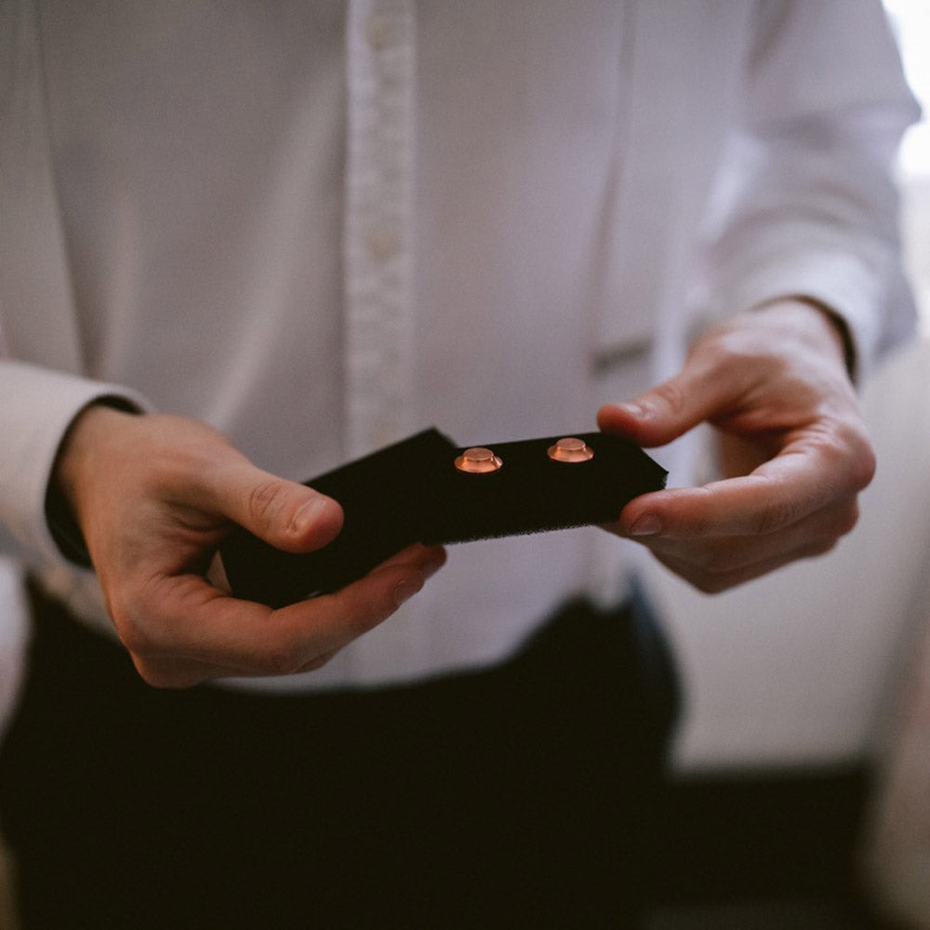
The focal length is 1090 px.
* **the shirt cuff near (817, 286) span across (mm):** 70
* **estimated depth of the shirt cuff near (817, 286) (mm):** 451
